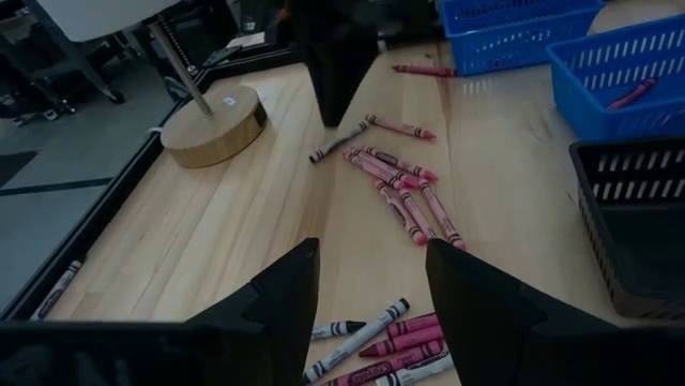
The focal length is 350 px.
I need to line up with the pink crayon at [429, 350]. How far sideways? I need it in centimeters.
right 4.1
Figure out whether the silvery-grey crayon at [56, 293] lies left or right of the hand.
left
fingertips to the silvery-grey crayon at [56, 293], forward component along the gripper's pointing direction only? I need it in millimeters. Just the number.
185
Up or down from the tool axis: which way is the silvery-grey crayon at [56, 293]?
down
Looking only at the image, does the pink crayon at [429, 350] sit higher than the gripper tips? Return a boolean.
False
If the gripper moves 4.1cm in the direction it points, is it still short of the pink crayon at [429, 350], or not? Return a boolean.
True
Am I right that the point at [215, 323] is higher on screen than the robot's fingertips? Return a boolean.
False
